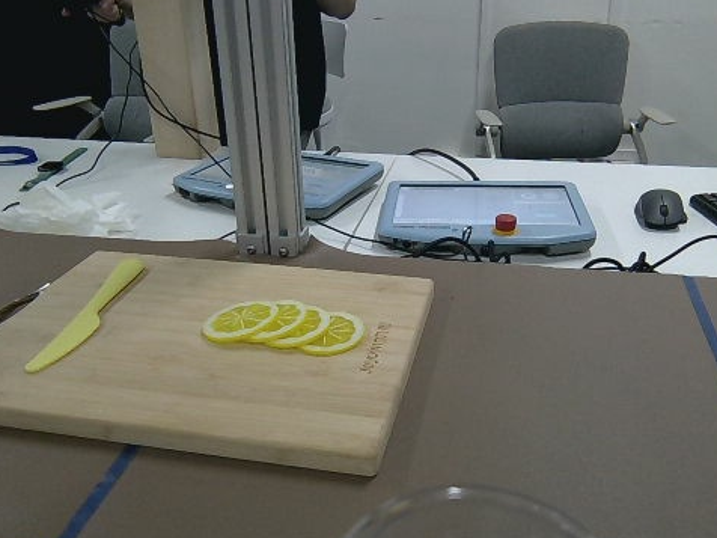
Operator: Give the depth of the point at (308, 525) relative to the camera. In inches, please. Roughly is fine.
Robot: 15 inches
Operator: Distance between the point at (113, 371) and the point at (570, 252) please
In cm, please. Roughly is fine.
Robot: 63 centimetres
